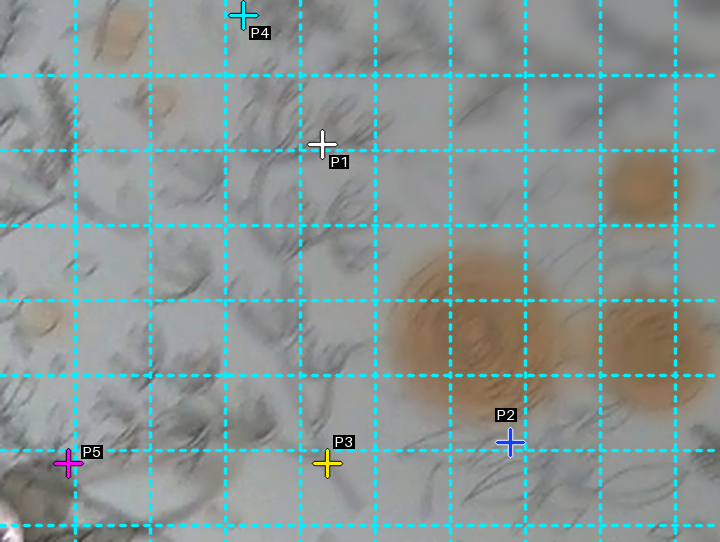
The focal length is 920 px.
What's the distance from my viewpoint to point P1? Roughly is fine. Somewhere near 0.21 m.
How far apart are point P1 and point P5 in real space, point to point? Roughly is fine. They're about 0.09 m apart.
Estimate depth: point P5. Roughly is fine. Depth: 0.19 m.
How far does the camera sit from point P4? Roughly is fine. Point P4 sits about 0.21 m away.
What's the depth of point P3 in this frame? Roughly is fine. 0.20 m or so.
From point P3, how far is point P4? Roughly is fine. Just about 0.11 m.
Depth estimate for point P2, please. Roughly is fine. Roughly 0.21 m from the viewpoint.
